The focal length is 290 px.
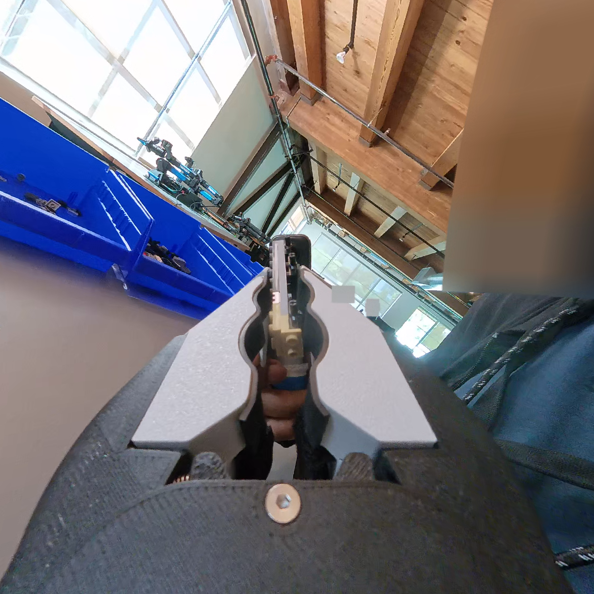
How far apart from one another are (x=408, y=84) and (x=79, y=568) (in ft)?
15.606

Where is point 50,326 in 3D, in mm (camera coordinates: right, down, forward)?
(-226, 28, 253)

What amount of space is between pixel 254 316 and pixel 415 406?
57mm

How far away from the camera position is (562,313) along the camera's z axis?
0.228 meters

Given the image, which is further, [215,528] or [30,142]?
[30,142]

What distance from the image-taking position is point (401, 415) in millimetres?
70

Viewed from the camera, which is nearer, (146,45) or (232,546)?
(232,546)

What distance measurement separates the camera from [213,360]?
83 millimetres

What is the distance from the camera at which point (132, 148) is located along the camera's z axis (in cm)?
340.8

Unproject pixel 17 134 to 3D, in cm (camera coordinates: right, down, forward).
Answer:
(-45.9, -26.4, 46.3)

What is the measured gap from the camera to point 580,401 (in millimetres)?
182

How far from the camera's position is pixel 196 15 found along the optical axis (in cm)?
313.0

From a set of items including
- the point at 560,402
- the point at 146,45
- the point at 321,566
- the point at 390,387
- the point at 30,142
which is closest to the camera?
the point at 321,566

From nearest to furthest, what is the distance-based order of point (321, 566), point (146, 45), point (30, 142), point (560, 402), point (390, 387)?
point (321, 566), point (390, 387), point (560, 402), point (30, 142), point (146, 45)

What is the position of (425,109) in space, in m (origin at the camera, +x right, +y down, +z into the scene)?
(1.622, -2.376, 3.914)

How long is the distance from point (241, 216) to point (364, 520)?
4.726 meters

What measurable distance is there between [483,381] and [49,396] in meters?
0.314

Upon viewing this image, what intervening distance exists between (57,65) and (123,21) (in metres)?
0.717

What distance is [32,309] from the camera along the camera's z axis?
10.07 inches

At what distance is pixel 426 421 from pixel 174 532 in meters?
0.056

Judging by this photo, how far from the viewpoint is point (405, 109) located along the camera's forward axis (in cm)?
414.4

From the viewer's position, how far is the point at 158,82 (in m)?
3.215
